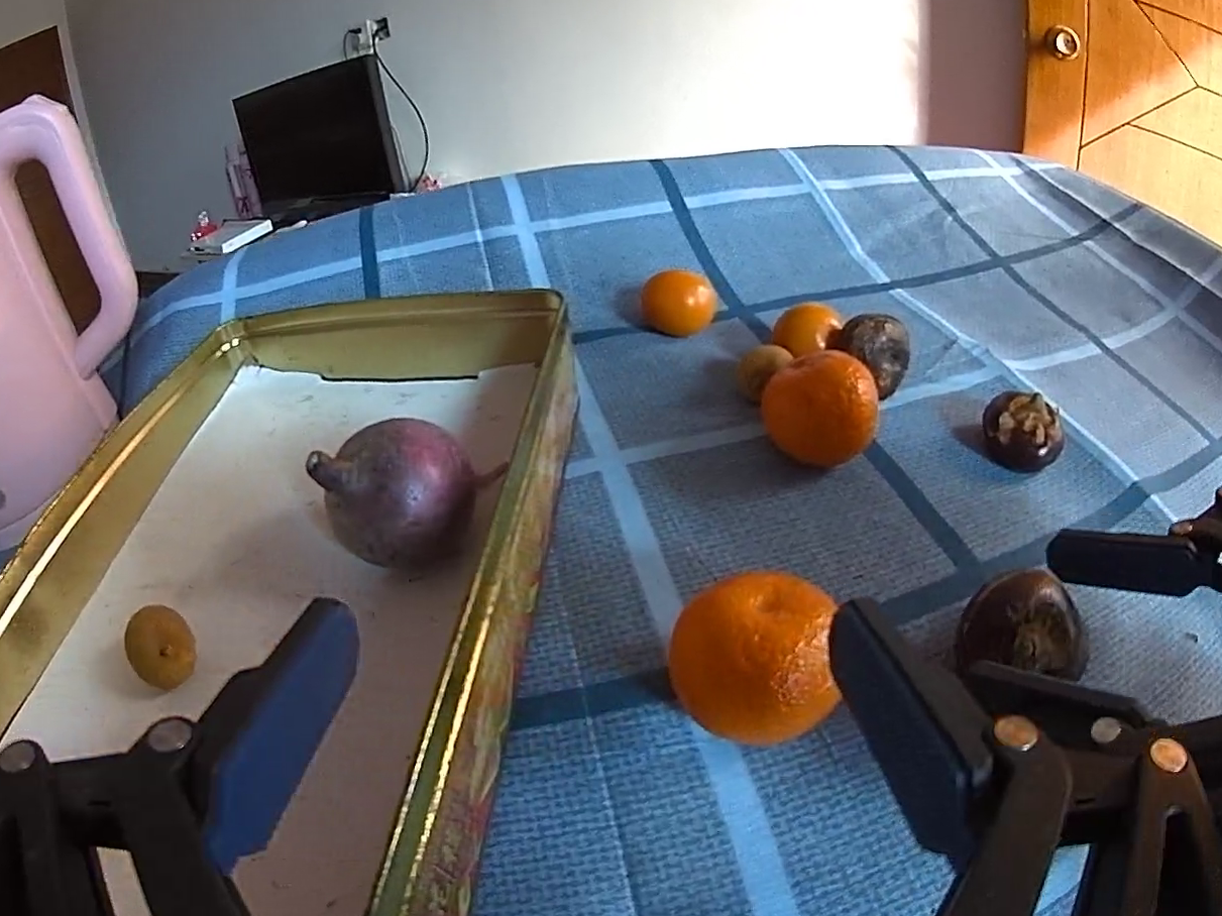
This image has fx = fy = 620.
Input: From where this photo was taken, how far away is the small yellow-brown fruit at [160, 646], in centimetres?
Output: Roughly 15.8 cm.
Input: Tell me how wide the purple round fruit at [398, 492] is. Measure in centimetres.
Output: Roughly 4.9 cm.
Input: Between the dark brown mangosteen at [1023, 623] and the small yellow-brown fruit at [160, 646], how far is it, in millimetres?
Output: Roughly 260 mm.
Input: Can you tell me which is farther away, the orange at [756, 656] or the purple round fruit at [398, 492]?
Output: The purple round fruit.
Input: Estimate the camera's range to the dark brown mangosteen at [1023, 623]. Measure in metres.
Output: Roughly 0.130 m.
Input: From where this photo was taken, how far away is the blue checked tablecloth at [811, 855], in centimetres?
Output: Roughly 11.8 cm.
